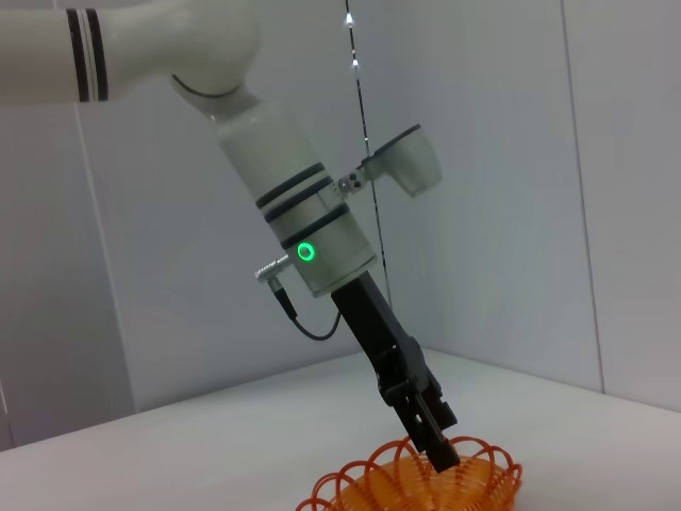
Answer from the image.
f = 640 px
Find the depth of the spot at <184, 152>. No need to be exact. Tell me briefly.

Seen from the camera, the spot at <184, 152> lies at a depth of 89 centimetres.

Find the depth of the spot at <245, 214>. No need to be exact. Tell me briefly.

Seen from the camera, the spot at <245, 214> lies at a depth of 93 centimetres.

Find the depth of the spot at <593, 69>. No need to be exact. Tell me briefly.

Seen from the camera, the spot at <593, 69> lies at a depth of 60 centimetres.

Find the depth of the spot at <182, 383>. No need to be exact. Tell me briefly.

Seen from the camera, the spot at <182, 383> lies at a depth of 89 centimetres.

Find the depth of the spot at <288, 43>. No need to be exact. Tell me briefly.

Seen from the camera, the spot at <288, 43> lies at a depth of 95 centimetres.

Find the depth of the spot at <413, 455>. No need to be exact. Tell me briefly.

Seen from the camera, the spot at <413, 455> lies at a depth of 51 centimetres.

